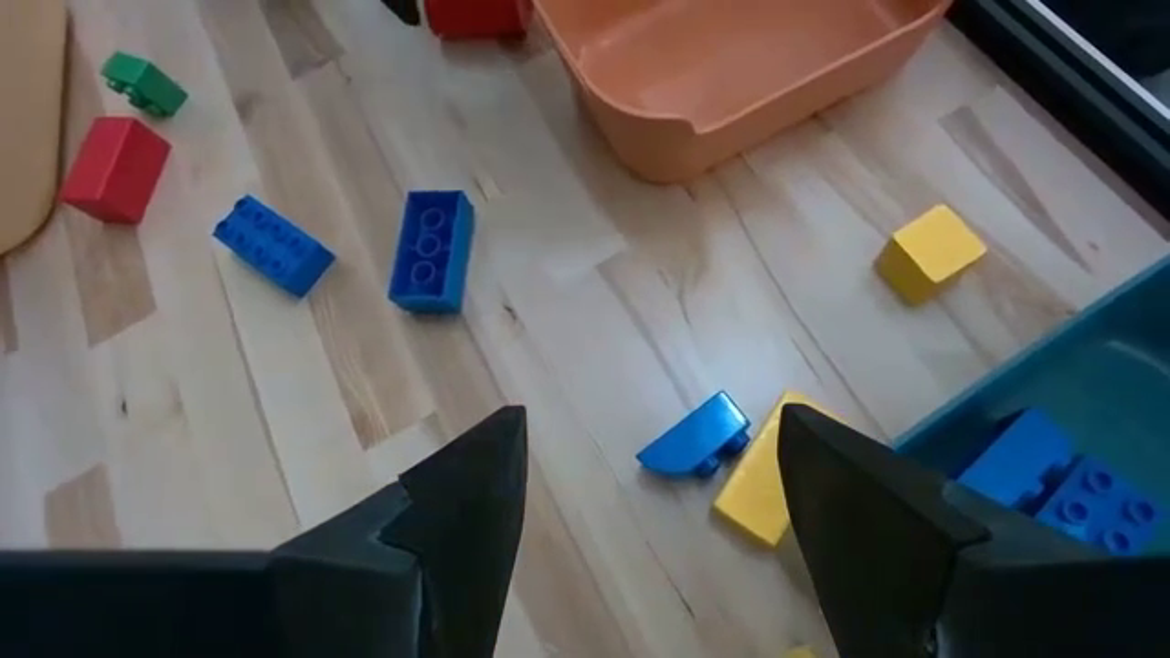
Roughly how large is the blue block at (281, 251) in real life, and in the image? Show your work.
Actual span ≈ 6.7 cm
Opposite edges: (230, 213), (318, 279)
Apparent span = √((318 - 230)² + (279 - 213)²) = 110 px
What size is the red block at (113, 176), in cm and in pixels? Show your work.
Actual span ≈ 6.7 cm
Opposite edges: (95, 218), (139, 121)
Apparent span = √((139 - 95)² + (218 - 121)²) = 107 px
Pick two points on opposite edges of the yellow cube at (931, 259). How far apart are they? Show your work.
Actual span ≈ 3.1 cm
Opposite edges: (904, 227), (949, 280)
Apparent span = √((949 - 904)² + (280 - 227)²) = 70 px
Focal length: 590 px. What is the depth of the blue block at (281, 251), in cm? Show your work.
Depth = focal length · actual span / apparent span = 590 · 6.7 / 110 = 35.9 cm
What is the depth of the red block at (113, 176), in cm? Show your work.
Depth = focal length · actual span / apparent span = 590 · 6.7 / 107 = 36.9 cm
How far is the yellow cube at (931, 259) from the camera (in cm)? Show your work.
Depth = focal length · actual span / apparent span = 590 · 3.1 / 70 = 26.1 cm
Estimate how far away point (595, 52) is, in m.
0.361
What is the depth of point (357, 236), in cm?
35.2
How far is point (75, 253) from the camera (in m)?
0.381
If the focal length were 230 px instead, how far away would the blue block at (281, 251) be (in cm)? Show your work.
Depth = focal length · actual span / apparent span = 230 · 6.7 / 110 = 14.0 cm
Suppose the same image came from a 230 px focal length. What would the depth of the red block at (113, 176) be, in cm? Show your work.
Depth = focal length · actual span / apparent span = 230 · 6.7 / 107 = 14.4 cm
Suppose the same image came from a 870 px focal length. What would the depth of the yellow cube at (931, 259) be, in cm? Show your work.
Depth = focal length · actual span / apparent span = 870 · 3.1 / 70 = 38.5 cm
